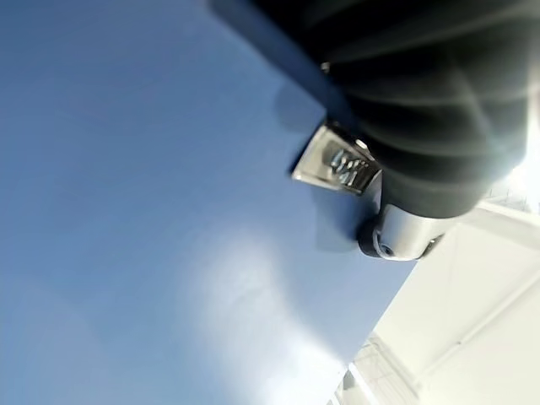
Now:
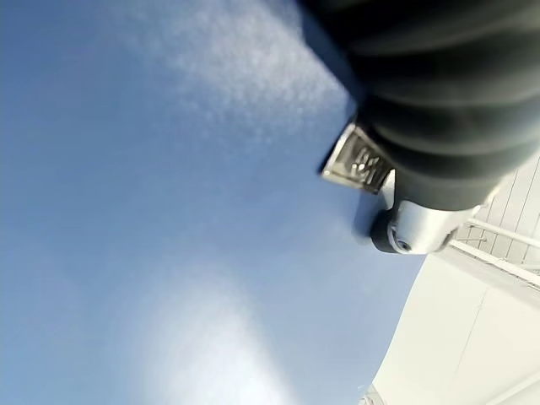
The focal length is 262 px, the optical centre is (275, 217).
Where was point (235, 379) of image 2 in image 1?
out of view
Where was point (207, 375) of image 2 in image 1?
out of view
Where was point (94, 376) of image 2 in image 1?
out of view
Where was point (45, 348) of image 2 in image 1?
out of view
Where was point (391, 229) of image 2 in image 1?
on the gripper
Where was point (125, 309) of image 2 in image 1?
out of view
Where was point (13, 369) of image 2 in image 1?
out of view
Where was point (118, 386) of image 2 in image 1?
out of view
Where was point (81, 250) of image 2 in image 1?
out of view
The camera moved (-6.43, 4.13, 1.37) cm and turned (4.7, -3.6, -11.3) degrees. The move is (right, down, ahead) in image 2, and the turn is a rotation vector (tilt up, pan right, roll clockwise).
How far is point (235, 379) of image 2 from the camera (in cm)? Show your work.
In image 1: out of view, so can't triangulate
Estimated depth ≈ 11.1 cm
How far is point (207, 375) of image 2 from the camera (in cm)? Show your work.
In image 1: out of view, so can't triangulate
Estimated depth ≈ 10.0 cm
